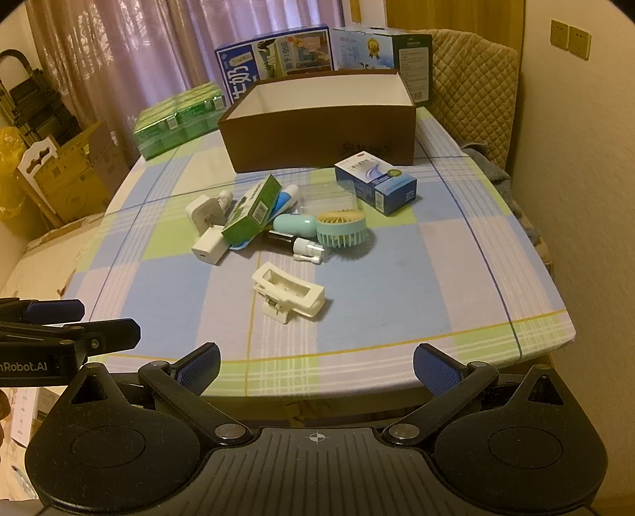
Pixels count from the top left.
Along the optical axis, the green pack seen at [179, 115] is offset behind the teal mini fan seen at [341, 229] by 29.0 centimetres.
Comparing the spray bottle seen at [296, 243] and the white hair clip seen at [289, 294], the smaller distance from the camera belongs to the white hair clip.
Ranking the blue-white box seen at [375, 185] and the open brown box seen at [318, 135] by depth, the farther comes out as the open brown box.
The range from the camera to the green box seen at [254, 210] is 38.1 centimetres.
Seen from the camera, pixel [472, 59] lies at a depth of 63.6 centimetres.
